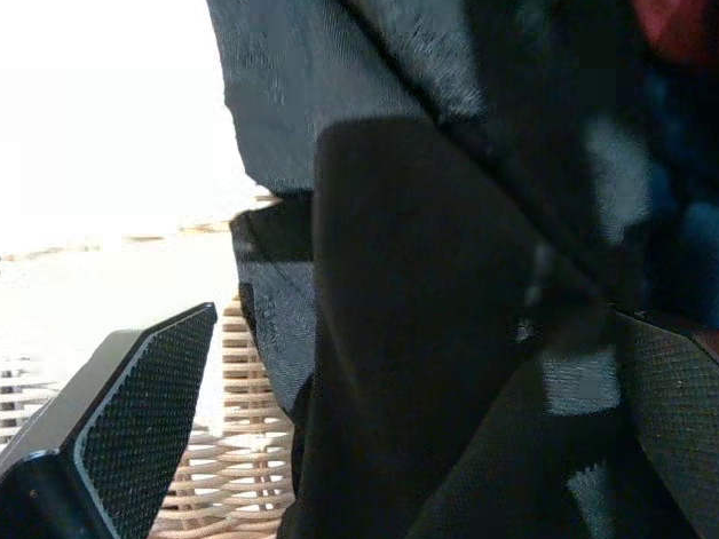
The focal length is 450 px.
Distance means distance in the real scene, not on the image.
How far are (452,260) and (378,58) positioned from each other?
58mm

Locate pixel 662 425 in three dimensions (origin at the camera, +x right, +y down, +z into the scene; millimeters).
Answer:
(59, 30, 87)

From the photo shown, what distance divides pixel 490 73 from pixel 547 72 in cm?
1.5

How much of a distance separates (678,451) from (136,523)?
0.324ft

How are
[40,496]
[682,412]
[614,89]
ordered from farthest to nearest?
[614,89], [682,412], [40,496]

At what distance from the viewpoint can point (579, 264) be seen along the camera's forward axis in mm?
107

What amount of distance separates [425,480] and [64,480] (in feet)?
0.246

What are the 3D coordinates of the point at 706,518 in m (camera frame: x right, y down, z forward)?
(0.061, 0.044, 0.079)

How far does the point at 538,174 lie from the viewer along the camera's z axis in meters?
0.110

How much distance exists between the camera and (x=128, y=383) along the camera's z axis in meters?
0.072

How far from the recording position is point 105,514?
67mm

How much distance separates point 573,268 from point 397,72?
6.7 cm

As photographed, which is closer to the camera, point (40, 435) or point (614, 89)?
point (40, 435)

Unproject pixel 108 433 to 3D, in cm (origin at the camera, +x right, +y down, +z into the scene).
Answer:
(-3.8, 2.5, 6.7)

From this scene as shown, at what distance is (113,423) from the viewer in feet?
0.223

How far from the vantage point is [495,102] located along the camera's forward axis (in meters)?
0.112

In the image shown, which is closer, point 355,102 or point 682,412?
point 682,412

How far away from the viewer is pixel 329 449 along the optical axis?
12.1 centimetres

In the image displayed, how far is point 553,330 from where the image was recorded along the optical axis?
102 mm

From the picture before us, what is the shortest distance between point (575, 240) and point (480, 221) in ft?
0.077

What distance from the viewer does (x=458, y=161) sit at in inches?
4.42

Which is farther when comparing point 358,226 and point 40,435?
point 358,226

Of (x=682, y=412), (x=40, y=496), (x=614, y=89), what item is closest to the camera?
(x=40, y=496)
